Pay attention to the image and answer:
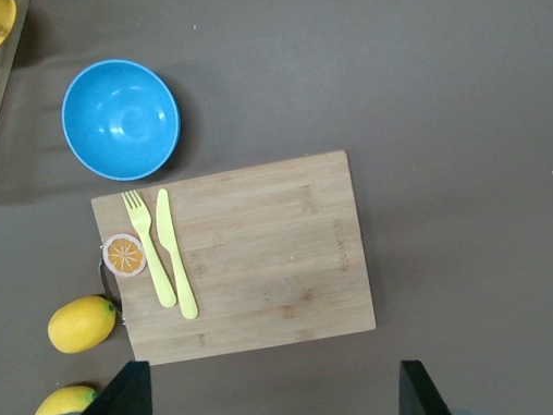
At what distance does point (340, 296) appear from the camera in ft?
1.778

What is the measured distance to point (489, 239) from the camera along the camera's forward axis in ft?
1.719

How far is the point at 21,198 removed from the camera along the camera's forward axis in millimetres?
573

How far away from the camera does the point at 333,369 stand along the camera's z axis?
0.572 metres

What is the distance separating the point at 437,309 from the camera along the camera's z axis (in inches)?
21.46

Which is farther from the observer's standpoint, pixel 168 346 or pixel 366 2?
pixel 168 346

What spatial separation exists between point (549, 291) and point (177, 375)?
51.4 centimetres

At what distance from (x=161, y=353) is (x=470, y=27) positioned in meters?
0.572

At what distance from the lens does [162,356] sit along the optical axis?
22.81 inches

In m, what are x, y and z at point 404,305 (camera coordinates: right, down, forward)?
(0.170, 0.130, 0.548)

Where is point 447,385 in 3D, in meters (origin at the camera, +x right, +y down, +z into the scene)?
(0.235, 0.244, 0.560)

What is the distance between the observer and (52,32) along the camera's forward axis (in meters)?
0.535

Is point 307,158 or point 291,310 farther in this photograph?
point 291,310

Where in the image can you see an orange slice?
[123,255]

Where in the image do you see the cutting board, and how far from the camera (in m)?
(256, 260), 0.543 m

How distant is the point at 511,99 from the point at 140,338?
56.5cm

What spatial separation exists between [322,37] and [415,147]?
0.175 m

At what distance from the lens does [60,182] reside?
0.564 metres
